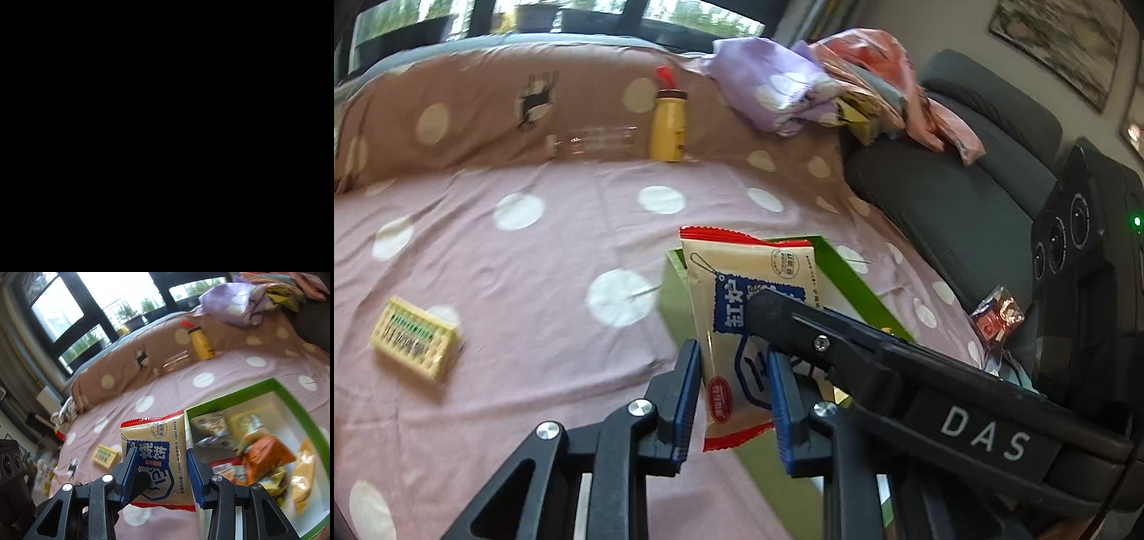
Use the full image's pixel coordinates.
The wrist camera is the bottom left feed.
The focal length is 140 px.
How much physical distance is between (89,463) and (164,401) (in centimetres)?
31.5

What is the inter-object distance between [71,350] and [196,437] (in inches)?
58.38

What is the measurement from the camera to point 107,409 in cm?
55.9

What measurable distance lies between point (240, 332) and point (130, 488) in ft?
2.116

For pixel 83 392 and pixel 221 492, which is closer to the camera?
pixel 221 492

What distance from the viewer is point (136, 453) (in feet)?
0.362

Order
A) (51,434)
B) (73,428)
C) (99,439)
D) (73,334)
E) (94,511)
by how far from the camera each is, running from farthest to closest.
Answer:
(51,434) → (73,334) → (73,428) → (99,439) → (94,511)

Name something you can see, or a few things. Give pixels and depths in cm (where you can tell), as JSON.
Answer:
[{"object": "beige snack packet", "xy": [158, 455], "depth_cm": 11.8}, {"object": "green box", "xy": [310, 426]}]

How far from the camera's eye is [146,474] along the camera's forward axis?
4.50 inches

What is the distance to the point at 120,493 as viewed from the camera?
6.7 centimetres

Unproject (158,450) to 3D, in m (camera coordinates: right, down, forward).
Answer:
(-0.005, 0.039, 0.119)

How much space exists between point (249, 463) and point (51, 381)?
63.07 inches

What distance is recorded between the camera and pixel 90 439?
46.1 centimetres

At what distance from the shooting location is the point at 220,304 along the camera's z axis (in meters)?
0.426

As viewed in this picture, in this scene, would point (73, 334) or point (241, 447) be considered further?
point (73, 334)

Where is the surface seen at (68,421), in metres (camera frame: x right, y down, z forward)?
(-0.562, 0.084, 0.670)

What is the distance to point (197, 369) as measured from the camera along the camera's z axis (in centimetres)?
48.5

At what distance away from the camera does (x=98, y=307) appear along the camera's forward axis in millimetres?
878
